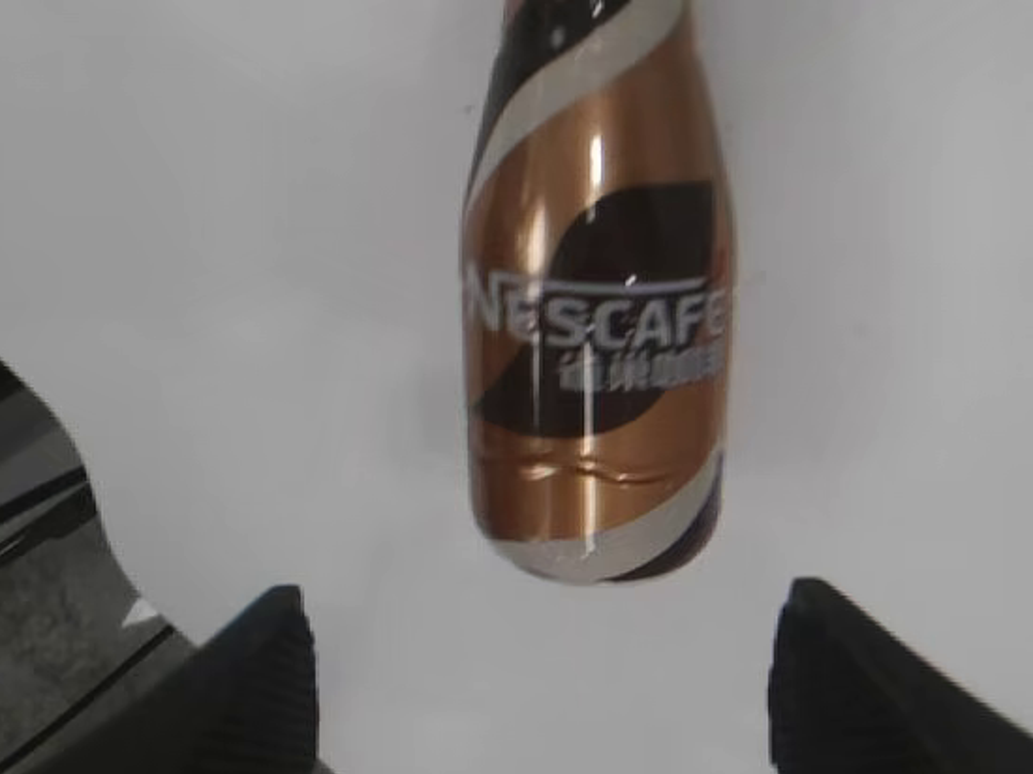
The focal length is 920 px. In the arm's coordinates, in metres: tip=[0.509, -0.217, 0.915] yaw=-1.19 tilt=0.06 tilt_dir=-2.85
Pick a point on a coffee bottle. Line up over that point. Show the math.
Coffee bottle: pixel (596, 301)
Going straight down, the gripper lands at: (535, 392)
Gap right in the picture ≈ 0.011 m
Gap up in the picture ≈ 0.018 m
Picture right, in the arm's axes = (cos(yaw), sin(yaw)) = (cos(-1.19), sin(-1.19)) = (0.372, -0.928)
Picture up, in the arm's axes = (-sin(yaw), cos(yaw)) = (0.928, 0.372)
Move = gap right * picture right + gap up * picture up = 0.011 * (0.372, -0.928) + 0.018 * (0.928, 0.372) = (0.021, -0.004) m
Goal = tip + move = (0.509, -0.217) + (0.021, -0.004) = (0.530, -0.221) m
Distance to move = sqrt(0.021^2 + (-0.004)^2) = 0.021 m
Already lined up (within 0.02 m)? 0.021 >= 0.02, so no
